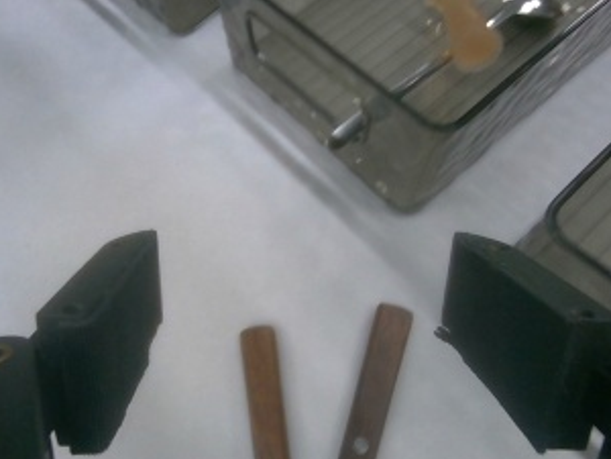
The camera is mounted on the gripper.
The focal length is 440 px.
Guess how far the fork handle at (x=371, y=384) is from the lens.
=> 19.2 centimetres.
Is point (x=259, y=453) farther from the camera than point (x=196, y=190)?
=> No.
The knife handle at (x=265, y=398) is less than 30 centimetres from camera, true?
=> Yes.
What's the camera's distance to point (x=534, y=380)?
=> 7.7 centimetres.
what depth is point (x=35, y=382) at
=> 5.7 centimetres.
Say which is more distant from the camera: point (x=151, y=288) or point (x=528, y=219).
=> Point (x=528, y=219).
